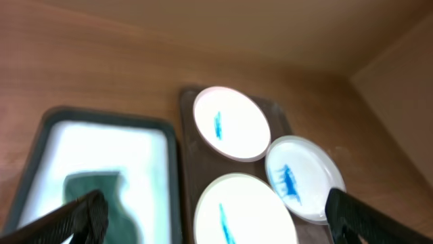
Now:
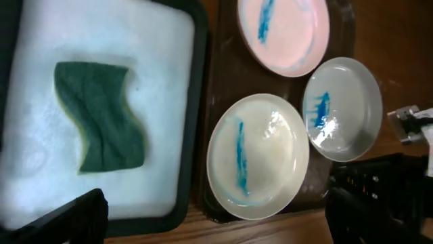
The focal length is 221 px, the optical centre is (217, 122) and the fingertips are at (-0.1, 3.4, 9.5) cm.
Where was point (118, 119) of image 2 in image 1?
[112, 212]
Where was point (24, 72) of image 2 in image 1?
[39, 189]
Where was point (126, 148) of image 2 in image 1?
[121, 237]
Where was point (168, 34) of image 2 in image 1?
[147, 146]
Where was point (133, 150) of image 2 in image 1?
[127, 237]
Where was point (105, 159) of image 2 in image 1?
out of view
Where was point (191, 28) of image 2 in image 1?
[163, 138]
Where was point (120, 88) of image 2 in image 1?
[113, 188]
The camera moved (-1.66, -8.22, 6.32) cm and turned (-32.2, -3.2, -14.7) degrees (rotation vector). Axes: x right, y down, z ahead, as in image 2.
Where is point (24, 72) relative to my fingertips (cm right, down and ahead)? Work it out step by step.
In image 1: (39, 189)
Lens distortion: small
With the camera's turn undone = (39, 189) rotated by (32.2, 3.2, 14.7) degrees = (56, 16)
Disparity in y = 16 - 72 = -56 px
Pixels from centre = 16 - 122 = -106 px
Depth = (focal length * move down - pixels from centre * move ahead) / disparity = (221 * (-8.22) - (-106) * 6.32) / (-56) = (-1816.62 - (-669.92)) / (-56) = -1146.7 / (-56) = 20.5 cm
Right of the camera ~ -18.2 cm
Down from the camera ~ -4.7 cm
Offset = (right, down, depth) - fingertips = (-18.2, -4.7, 20.5) - (-0.1, 3.4, 9.5) = (-18.1, -8.1, 11.0) cm
If I closed now, would that point be between the fingertips? no
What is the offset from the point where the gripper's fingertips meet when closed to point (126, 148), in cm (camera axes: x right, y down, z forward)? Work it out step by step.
In image 1: (121, 237)
Lens distortion: small
With the camera's turn undone = (121, 237) rotated by (32.2, 3.2, 14.7) degrees = (135, 81)
Disparity in y = 81 - 148 = -67 px
Pixels from centre = 81 - 122 = -41 px
Depth = (focal length * move down - pixels from centre * move ahead) / disparity = (221 * (-8.22) - (-41) * 6.32) / (-67) = (-1816.62 - (-259.12)) / (-67) = -1557.5 / (-67) = 23.2 cm
Right of the camera = (x - centre x) * depth / focal length = (126 - 217) * 23.2 / 221 = -9.6 cm
Down from the camera = (y - centre y) * depth / focal length = (148 - 122) * 23.2 / 221 = 2.7 cm
Offset = (right, down, depth) - fingertips = (-9.6, 2.7, 23.2) - (-0.1, 3.4, 9.5) = (-9.5, -0.7, 13.7) cm
If I closed now, would that point be between the fingertips? no
